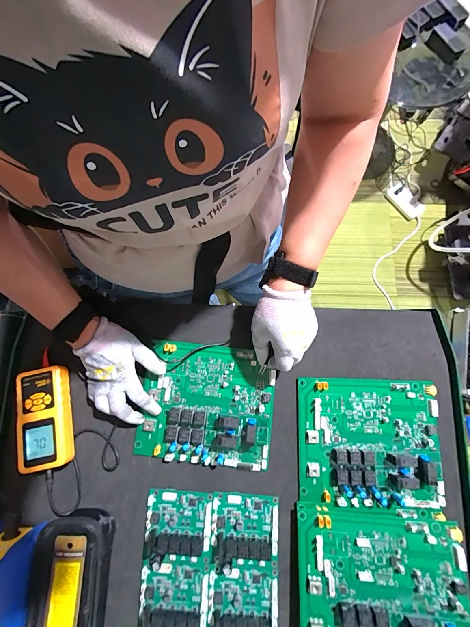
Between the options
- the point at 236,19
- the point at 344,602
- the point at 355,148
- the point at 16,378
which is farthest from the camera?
the point at 16,378

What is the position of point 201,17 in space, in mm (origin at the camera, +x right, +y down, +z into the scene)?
(-17, -152, 144)

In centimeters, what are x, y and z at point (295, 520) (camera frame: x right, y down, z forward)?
(8.6, 29.6, 40.0)

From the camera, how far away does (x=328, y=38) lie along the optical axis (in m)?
0.200

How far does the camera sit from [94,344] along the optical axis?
384 mm

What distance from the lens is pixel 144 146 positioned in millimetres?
187

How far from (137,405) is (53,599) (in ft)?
0.812

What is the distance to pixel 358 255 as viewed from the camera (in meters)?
1.405

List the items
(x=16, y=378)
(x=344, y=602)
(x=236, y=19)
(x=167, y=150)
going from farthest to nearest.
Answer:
(x=16, y=378)
(x=344, y=602)
(x=167, y=150)
(x=236, y=19)

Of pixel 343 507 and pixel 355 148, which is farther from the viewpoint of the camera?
pixel 343 507

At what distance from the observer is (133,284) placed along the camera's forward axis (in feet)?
1.281

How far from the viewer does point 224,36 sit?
15.1cm

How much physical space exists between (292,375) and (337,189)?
263 millimetres

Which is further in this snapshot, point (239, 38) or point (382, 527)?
point (382, 527)

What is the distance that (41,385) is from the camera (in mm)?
420

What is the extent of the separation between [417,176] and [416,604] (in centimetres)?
166.0

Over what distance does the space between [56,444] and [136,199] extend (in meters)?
0.372

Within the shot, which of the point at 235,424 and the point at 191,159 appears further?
the point at 235,424

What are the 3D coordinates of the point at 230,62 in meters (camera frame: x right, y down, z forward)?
(-0.002, -0.145, 0.161)

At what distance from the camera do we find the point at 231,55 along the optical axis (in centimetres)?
15.9

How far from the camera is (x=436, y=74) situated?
1.075m

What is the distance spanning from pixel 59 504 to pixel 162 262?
380 mm

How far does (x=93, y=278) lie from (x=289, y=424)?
366 mm
